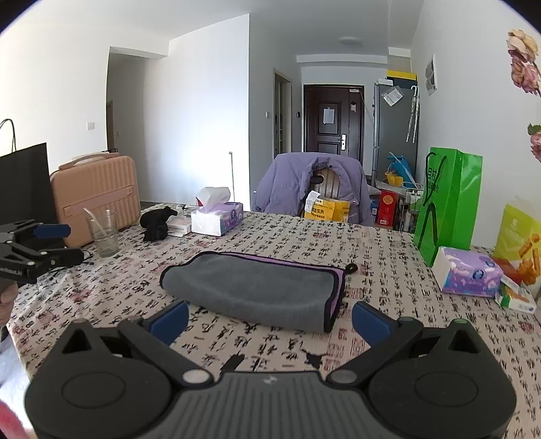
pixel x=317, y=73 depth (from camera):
3.99 m
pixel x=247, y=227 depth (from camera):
0.73 m
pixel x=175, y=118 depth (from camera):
3.03 m
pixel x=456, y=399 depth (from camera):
0.04 m
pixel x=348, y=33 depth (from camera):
2.59 m
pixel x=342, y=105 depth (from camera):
4.14 m
